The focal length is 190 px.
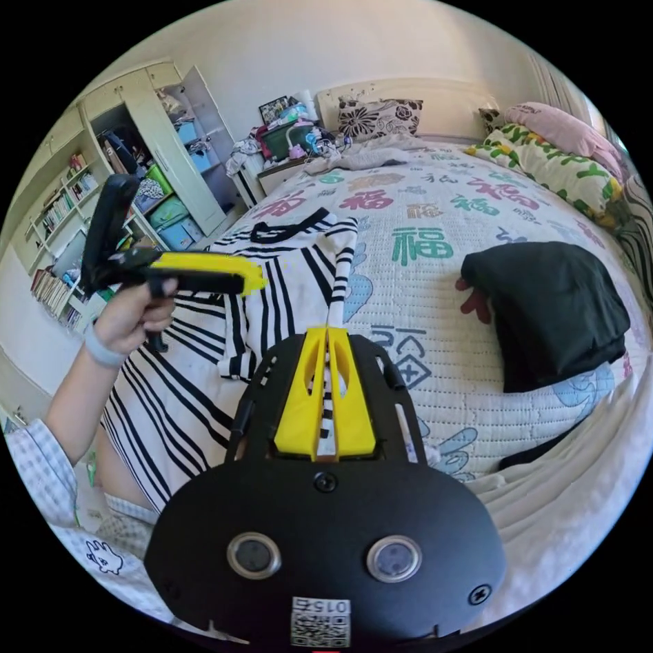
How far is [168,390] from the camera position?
0.773 feet

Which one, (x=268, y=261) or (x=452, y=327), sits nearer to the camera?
(x=452, y=327)

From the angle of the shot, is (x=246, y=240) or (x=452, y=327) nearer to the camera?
(x=452, y=327)

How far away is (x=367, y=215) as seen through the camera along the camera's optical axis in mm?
349

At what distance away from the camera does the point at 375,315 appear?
21.1 cm

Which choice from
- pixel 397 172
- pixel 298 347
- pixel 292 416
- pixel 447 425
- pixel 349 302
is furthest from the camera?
pixel 397 172

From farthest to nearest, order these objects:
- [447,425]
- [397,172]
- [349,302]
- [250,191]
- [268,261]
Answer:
[250,191], [397,172], [268,261], [349,302], [447,425]

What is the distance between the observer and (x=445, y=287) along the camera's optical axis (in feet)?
0.665

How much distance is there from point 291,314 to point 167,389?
237 millimetres

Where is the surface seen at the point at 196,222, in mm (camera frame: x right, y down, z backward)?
(-1388, -1123, -1640)

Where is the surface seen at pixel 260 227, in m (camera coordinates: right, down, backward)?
(-0.167, -0.252, -0.445)

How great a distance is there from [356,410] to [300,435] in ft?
0.073

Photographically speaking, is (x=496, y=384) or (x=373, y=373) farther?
(x=496, y=384)

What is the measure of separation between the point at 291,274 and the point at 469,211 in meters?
0.356

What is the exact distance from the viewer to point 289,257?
0.328 m

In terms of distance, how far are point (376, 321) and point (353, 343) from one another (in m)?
0.114

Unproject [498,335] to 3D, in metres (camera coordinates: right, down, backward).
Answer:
(0.164, 0.007, -0.141)

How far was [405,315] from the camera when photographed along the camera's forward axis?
0.199 meters

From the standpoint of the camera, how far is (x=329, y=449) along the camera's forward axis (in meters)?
0.147

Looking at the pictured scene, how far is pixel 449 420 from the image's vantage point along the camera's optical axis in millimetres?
130

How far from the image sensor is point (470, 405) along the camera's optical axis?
13.0 centimetres

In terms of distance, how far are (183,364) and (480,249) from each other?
1.612ft

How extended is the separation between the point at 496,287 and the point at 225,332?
342 mm
